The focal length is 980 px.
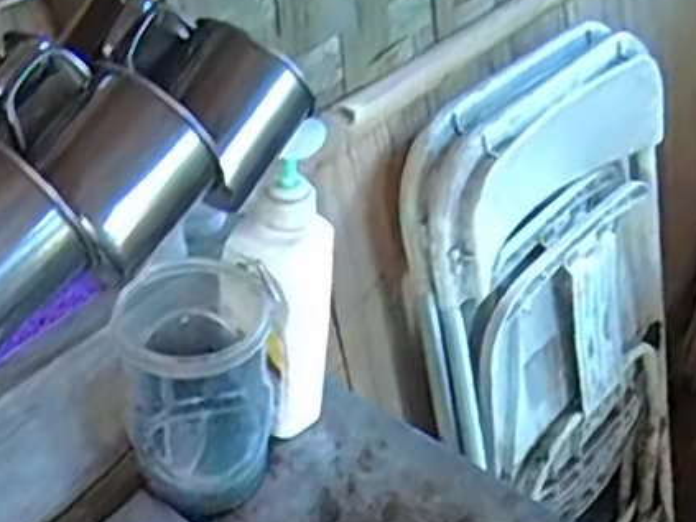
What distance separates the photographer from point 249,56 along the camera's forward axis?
0.430 meters

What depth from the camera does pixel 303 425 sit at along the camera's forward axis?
724 millimetres

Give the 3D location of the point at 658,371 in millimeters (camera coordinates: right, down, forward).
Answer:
(431, 153, 1381)

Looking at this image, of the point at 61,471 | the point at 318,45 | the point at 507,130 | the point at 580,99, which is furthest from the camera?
the point at 580,99

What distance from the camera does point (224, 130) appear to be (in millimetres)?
456

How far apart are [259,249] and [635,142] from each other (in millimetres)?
722

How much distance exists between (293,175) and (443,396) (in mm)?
487

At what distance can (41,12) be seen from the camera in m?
0.615

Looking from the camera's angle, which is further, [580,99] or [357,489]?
[580,99]

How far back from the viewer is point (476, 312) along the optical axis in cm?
102.4

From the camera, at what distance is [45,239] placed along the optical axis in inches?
13.72

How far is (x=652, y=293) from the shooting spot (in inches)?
52.10

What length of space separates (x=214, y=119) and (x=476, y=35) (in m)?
0.651

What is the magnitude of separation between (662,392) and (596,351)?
0.301m

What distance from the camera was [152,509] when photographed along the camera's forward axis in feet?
2.148

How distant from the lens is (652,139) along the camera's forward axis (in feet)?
3.974

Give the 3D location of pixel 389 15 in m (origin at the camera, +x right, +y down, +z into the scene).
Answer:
(0.040, -0.241, 0.964)

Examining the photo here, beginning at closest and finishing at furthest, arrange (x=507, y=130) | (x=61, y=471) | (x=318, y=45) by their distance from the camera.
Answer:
1. (x=61, y=471)
2. (x=318, y=45)
3. (x=507, y=130)

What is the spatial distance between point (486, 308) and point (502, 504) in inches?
14.88

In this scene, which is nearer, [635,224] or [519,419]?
[519,419]

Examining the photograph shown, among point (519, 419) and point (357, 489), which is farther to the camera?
point (519, 419)

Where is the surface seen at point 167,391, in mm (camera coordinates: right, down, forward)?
(-113, 81, 601)

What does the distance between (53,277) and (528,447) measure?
0.834 metres
